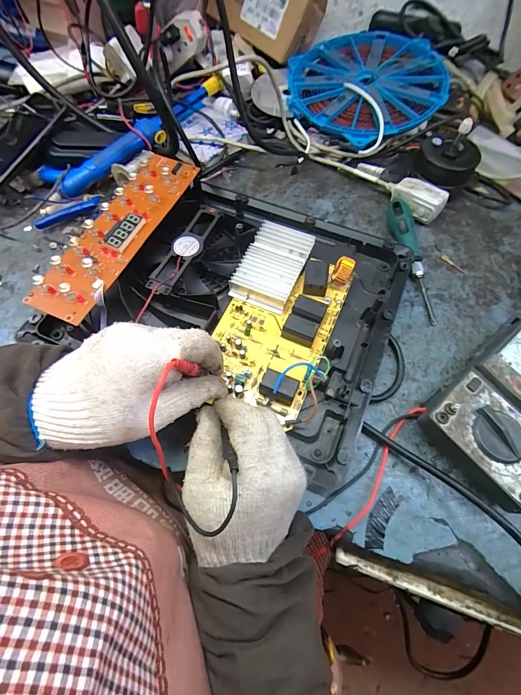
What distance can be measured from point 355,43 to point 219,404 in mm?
660

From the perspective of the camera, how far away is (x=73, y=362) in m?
0.234

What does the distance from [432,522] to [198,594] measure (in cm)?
21.7

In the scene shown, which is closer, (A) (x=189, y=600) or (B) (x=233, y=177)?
(A) (x=189, y=600)

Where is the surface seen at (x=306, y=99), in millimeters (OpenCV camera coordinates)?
(73, -392, 504)

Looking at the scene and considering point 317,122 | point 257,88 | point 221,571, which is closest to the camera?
point 221,571

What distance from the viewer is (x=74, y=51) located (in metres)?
0.547

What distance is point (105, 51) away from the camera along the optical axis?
19.63 inches

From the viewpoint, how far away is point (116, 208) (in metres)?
0.382

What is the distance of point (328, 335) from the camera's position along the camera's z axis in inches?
14.18

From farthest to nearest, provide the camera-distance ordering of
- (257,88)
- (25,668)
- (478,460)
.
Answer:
(257,88) > (478,460) > (25,668)

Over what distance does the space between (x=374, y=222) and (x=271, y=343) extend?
26.1 cm

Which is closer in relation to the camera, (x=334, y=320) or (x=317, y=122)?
(x=334, y=320)

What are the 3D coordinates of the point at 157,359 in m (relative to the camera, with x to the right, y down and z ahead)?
(-0.071, 0.009, 0.221)

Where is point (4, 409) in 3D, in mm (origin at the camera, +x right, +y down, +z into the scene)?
(-171, 41, 213)

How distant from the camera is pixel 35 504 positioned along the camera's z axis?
7.57 inches

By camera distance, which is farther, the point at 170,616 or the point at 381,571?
the point at 381,571

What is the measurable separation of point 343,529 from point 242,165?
1.718 feet

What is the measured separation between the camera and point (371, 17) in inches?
22.49

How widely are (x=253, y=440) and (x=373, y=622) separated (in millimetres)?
1054

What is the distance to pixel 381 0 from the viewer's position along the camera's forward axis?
550 mm

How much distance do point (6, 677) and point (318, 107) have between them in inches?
25.68

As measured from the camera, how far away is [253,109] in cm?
51.4
